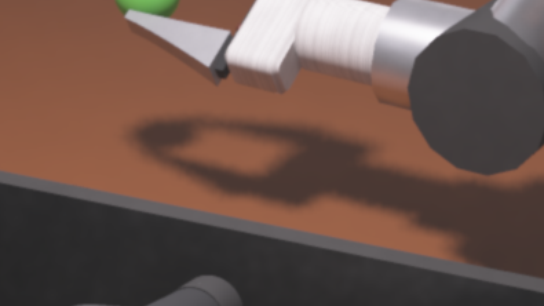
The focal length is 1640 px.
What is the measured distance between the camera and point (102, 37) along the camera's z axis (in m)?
1.277

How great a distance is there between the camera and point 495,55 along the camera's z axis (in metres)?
0.840

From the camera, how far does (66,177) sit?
104.6 cm

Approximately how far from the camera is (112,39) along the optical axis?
1.274 m

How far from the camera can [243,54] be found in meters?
0.929

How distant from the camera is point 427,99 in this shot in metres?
0.871

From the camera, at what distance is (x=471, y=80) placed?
0.852 metres
